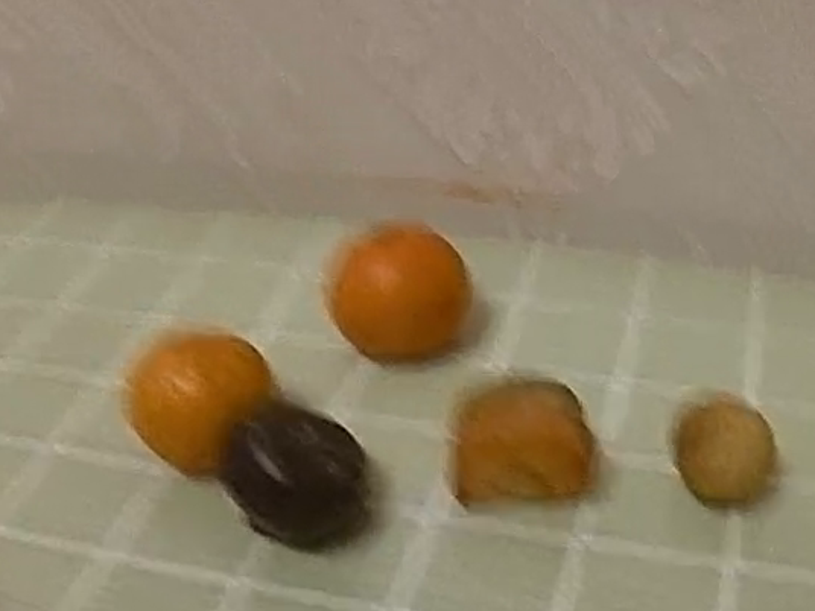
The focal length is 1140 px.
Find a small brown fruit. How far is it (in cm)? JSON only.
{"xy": [724, 447], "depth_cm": 27.8}
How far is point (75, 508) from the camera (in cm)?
29.5
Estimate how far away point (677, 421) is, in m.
0.288
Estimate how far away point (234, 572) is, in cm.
27.6
